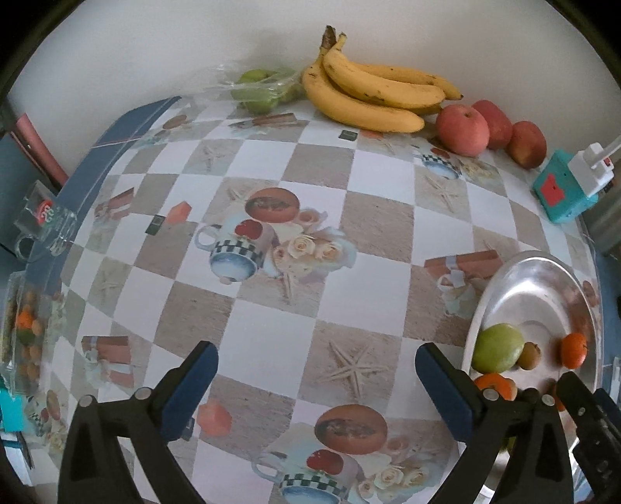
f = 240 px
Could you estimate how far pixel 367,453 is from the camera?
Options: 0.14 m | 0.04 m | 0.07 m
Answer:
0.14 m
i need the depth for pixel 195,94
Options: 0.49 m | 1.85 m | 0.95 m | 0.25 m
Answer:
0.25 m
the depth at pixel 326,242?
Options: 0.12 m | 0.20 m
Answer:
0.20 m
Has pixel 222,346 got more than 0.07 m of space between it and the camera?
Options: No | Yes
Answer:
Yes
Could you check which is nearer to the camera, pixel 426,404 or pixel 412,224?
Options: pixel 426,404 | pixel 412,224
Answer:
pixel 426,404
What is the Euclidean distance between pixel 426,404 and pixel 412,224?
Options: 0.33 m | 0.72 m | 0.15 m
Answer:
0.15 m
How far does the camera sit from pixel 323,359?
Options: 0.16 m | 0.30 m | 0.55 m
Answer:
0.16 m
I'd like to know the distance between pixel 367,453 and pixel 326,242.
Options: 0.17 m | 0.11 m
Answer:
0.17 m
